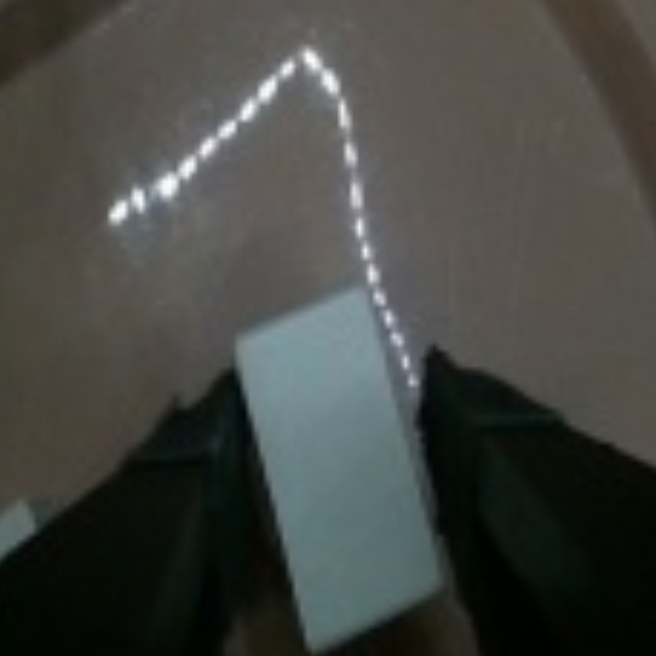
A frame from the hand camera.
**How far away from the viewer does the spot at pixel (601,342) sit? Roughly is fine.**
18 cm

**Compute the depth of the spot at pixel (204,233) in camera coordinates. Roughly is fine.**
18 cm

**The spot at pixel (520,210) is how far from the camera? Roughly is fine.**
18 cm

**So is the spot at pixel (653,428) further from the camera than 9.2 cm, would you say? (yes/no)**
yes

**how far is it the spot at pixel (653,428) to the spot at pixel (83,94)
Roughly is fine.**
12 cm

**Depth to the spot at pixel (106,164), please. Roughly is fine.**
18 cm

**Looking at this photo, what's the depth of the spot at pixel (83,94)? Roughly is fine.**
18 cm

